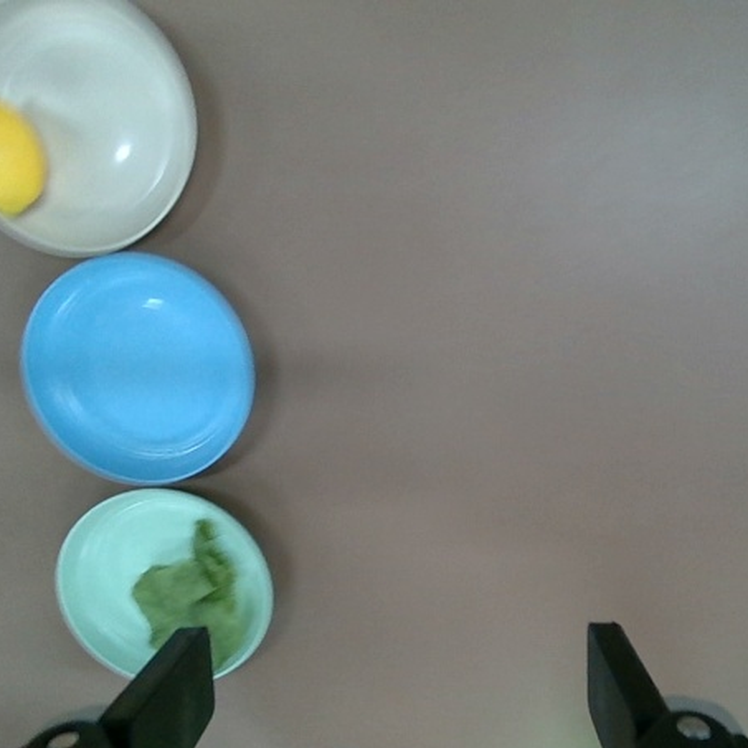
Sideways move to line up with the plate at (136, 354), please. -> 24.1 cm to the left.
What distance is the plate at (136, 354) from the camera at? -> Roughly 52.9 cm.
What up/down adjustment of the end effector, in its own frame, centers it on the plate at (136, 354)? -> 5.4 cm up.
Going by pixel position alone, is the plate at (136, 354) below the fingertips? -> No.
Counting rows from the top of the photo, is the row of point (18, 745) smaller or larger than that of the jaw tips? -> Larger.
